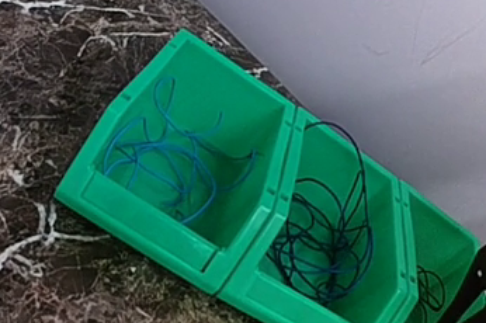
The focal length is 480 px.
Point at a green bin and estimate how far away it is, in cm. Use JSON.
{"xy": [218, 101], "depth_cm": 41.6}
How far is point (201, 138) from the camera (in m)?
0.430
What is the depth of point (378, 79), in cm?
62.5
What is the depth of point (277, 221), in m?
0.296
